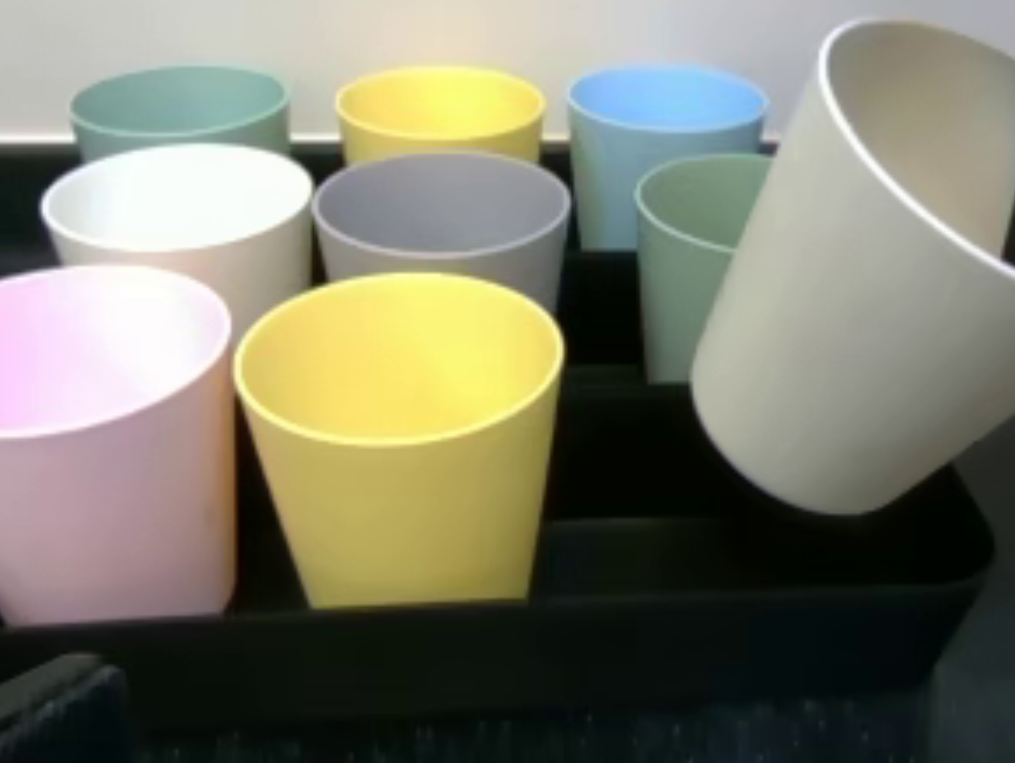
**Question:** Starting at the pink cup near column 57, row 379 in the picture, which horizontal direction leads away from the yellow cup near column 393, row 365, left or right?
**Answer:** Left.

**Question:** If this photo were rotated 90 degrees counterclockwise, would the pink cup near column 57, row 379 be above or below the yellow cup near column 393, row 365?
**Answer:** Below.

